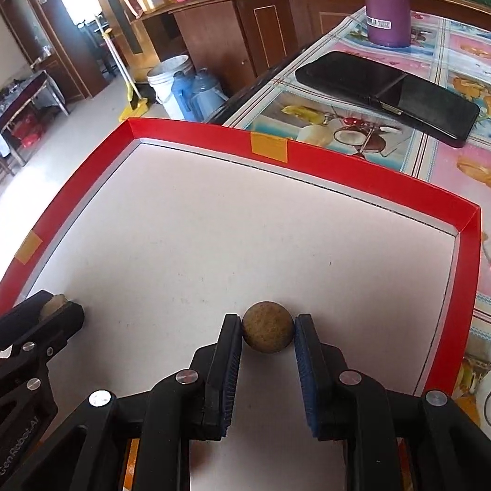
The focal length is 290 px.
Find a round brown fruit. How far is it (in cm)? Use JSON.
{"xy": [267, 321], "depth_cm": 11.3}
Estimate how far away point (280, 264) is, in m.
0.146
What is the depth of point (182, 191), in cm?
18.4
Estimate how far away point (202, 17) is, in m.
1.047
